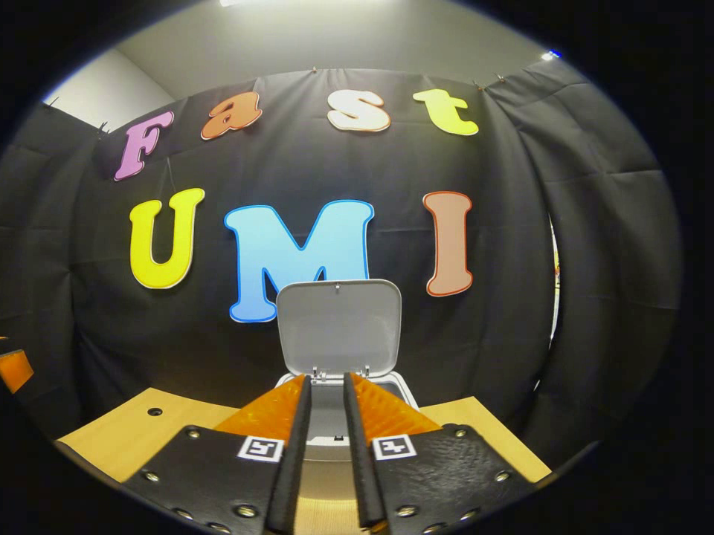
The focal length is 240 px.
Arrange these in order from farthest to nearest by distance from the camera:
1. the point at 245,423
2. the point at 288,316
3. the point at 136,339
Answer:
the point at 136,339, the point at 288,316, the point at 245,423

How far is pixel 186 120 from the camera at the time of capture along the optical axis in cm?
50.4

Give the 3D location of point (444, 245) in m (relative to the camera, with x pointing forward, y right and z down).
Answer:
(0.553, 0.216, -0.061)

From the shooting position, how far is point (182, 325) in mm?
478

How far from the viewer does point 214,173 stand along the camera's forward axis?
497 mm

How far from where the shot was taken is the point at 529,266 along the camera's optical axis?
0.54 meters

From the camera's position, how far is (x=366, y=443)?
2.49 inches

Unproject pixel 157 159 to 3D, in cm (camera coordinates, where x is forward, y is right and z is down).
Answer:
(48.2, -62.7, -41.7)

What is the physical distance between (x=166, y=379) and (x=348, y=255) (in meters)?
0.72

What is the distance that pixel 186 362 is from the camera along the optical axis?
0.49 metres

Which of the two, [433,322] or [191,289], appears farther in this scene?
[433,322]

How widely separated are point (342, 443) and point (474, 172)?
0.74 meters

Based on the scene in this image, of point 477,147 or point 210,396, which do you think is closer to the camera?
point 210,396

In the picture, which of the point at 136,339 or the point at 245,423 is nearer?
the point at 245,423

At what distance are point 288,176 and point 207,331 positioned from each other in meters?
0.48

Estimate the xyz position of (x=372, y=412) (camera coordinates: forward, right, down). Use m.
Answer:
(0.089, 0.010, 0.075)

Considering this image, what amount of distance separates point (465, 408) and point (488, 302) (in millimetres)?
368

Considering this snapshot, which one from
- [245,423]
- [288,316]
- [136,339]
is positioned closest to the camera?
[245,423]

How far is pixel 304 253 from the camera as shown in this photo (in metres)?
0.49

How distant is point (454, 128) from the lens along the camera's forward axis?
57.4 centimetres

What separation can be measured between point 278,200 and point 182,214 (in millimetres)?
268

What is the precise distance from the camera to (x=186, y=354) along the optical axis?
487mm

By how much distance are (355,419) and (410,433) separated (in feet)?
0.09
